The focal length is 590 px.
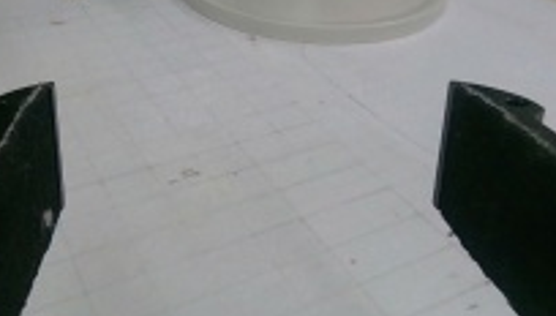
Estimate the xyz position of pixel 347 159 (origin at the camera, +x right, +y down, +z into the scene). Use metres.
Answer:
(0.032, 0.000, 0.297)

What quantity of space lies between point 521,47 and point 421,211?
19.2cm

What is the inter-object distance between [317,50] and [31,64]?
0.181 metres

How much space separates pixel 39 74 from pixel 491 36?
298 millimetres

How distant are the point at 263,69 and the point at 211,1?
86 mm

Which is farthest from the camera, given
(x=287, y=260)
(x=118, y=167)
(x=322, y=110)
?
(x=322, y=110)

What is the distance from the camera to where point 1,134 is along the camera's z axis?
82 mm

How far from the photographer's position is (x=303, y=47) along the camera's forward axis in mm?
388

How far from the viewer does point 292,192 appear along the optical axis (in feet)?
0.898

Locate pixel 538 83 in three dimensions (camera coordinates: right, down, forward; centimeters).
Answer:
(15.1, -4.5, 37.1)

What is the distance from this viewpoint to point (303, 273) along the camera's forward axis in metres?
0.237

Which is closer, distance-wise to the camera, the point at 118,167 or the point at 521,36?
the point at 118,167

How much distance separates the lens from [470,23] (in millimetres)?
434

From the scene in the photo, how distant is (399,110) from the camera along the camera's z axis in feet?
1.097

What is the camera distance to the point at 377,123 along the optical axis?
1.060 feet

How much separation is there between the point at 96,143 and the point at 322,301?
5.36 inches

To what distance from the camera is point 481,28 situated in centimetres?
42.7

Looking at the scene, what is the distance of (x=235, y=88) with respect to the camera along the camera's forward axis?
0.340m

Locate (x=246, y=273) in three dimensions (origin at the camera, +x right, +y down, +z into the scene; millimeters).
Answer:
(-13, 44, 234)

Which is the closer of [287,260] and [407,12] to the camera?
[287,260]

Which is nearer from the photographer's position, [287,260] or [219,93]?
[287,260]

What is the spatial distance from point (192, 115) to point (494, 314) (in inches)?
6.57

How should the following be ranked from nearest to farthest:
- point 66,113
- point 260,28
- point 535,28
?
point 66,113 → point 260,28 → point 535,28
